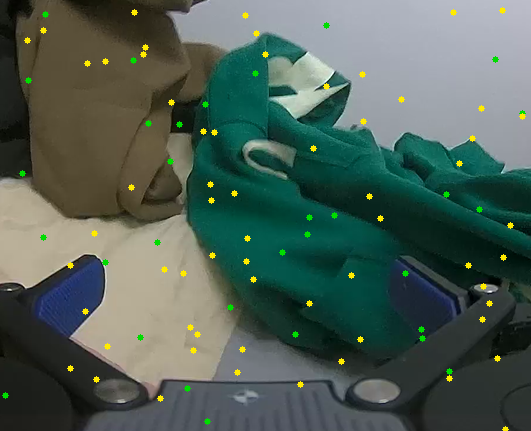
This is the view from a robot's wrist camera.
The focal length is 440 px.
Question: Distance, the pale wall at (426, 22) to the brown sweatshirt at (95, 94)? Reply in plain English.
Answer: It's about 1.511m.

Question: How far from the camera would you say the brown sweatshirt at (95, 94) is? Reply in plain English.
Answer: Around 0.403m.

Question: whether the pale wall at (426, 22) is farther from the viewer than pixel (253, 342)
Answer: Yes.

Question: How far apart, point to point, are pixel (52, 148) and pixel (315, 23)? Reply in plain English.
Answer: Looks like 1.465m.

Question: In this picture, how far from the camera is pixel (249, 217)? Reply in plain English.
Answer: Roughly 0.375m.

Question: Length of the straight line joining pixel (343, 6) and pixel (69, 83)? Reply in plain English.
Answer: The distance is about 1.431m.

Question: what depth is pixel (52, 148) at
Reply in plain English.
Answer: It's 0.368m away.

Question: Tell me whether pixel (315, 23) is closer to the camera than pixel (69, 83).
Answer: No.

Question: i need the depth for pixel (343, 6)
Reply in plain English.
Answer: It's about 1.551m away.

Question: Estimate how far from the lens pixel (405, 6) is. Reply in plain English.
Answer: It's about 1.509m away.

